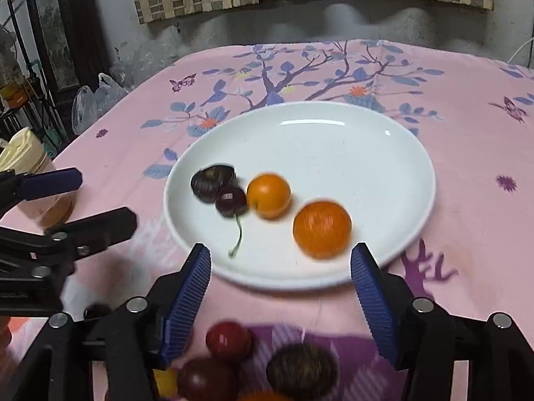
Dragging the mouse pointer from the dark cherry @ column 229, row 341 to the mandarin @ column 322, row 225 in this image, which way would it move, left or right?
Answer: right
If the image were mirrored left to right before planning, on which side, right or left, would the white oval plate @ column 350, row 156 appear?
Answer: left
